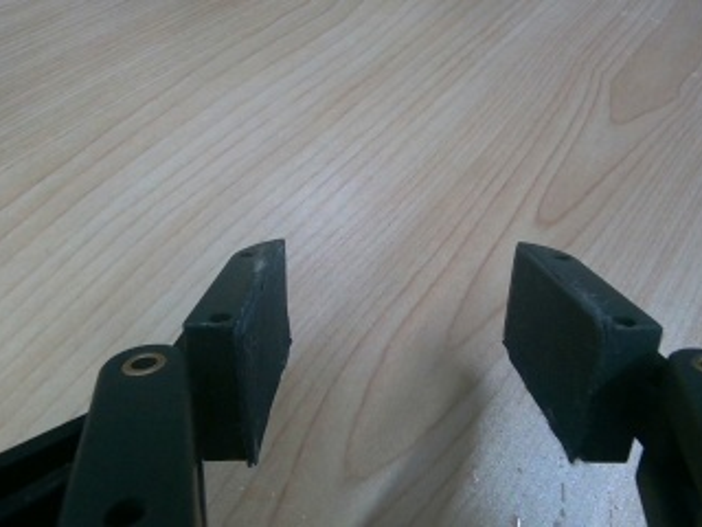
<question>What distance is point column 659, row 411 from the camera at?
A) 4.1 centimetres
B) 6.7 centimetres</question>
<answer>B) 6.7 centimetres</answer>
<question>Does the gap between the lens and point column 591, row 312 exceed 5 centimetres?
A) Yes
B) No</question>
<answer>A) Yes</answer>
<question>Is it the case that point column 3, row 130 is closer to the camera than point column 580, row 323?
A) Yes
B) No</question>
<answer>B) No</answer>
<question>Report the depth value at point column 650, row 247.
A) 13.7 centimetres
B) 6.4 centimetres</question>
<answer>A) 13.7 centimetres</answer>
